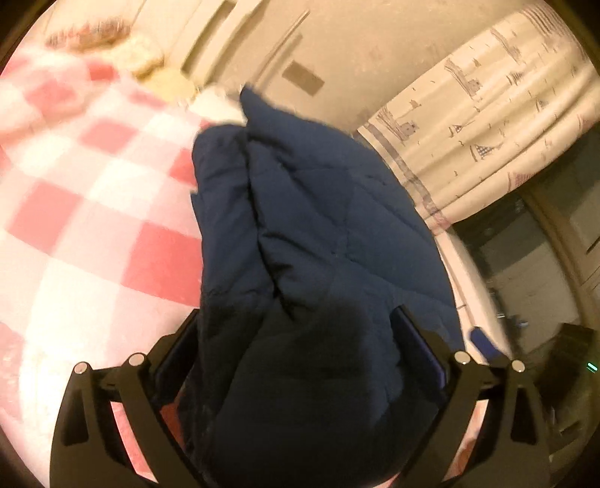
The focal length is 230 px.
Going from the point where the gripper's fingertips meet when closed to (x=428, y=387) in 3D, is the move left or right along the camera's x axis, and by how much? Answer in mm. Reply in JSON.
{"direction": "right", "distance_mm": 50}

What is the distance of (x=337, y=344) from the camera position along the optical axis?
0.318 feet

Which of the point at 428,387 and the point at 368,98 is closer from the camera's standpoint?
the point at 428,387

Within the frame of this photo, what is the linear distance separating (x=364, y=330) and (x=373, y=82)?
1.095 m

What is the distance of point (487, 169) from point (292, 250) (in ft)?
1.985

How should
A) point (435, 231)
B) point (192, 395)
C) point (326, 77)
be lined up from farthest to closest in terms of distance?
1. point (326, 77)
2. point (435, 231)
3. point (192, 395)

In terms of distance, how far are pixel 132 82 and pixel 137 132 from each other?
142mm

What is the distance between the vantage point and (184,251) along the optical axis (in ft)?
0.490

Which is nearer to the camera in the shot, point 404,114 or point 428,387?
point 428,387

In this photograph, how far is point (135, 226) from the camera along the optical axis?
13.2cm

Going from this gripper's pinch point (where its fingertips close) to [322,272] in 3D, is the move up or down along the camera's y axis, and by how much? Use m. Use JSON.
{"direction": "up", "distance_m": 0.021}

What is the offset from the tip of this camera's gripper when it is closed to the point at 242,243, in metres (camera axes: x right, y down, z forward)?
(-0.033, -0.037, 0.002)

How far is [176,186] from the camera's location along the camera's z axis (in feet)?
0.580

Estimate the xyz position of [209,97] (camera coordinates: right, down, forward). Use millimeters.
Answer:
(-324, -545, 671)

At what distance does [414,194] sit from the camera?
26.85 inches

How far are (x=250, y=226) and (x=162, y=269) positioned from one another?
6.4 centimetres

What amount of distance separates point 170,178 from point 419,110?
85.6cm

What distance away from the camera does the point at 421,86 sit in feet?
2.103

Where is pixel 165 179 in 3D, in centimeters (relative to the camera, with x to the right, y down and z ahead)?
(-11.6, -5.9, 17.3)

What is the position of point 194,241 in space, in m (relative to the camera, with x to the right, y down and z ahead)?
(-0.077, -0.004, 0.160)

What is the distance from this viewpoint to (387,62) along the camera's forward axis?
72.3cm

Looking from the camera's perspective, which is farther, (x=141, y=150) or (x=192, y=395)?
(x=141, y=150)

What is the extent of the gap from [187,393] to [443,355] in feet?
0.382

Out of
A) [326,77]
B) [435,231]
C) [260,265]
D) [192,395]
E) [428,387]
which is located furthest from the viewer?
[326,77]

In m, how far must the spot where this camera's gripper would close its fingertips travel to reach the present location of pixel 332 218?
0.057

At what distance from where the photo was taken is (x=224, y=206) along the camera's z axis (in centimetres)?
14.5

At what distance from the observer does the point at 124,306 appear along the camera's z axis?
3.94 inches
